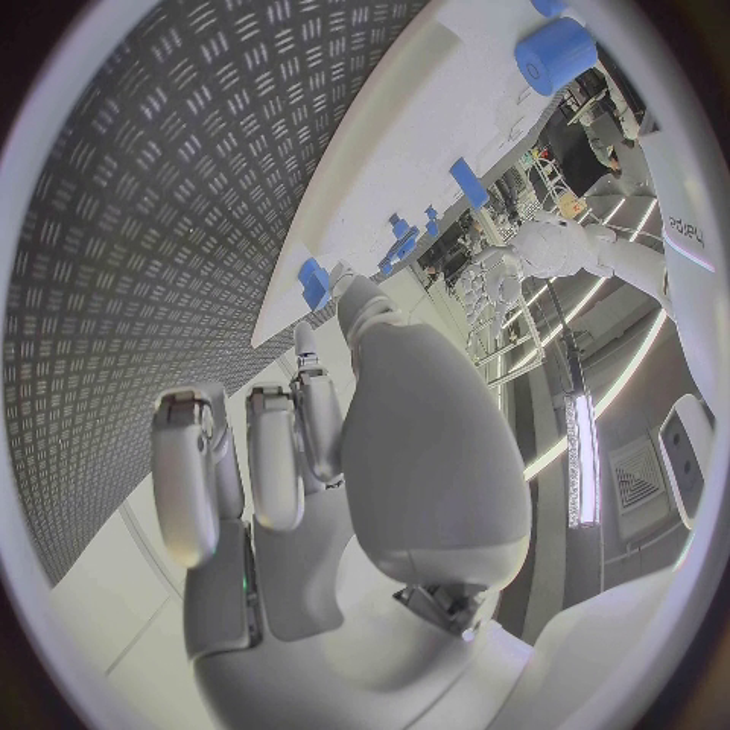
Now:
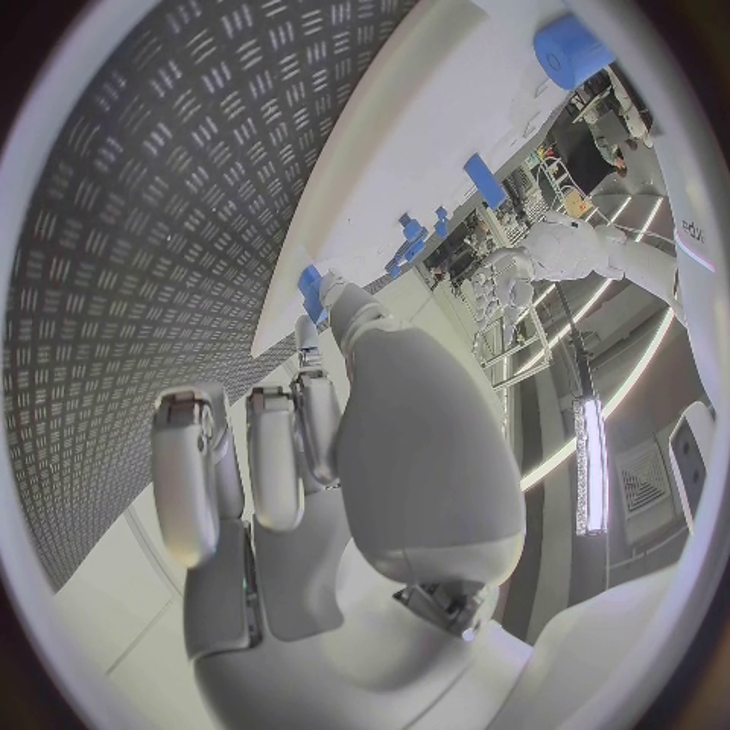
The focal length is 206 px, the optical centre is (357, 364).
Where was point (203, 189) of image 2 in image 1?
[190, 198]
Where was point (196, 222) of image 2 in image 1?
[185, 228]
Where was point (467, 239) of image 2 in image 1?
[461, 239]
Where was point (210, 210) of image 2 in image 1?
[197, 217]
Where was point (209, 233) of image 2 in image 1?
[196, 237]
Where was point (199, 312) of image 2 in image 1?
[189, 310]
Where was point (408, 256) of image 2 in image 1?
[399, 255]
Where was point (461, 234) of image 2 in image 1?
[455, 234]
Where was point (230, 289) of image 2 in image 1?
[218, 289]
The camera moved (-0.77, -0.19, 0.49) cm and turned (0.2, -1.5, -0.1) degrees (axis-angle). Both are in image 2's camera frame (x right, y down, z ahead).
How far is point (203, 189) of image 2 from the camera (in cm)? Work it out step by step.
In image 1: (190, 198)
Lens distortion: too large to triangulate
Estimated depth: about 4.2 cm
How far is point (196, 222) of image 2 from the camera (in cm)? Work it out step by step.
In image 1: (185, 228)
Lens distortion: too large to triangulate
Estimated depth: about 4.8 cm
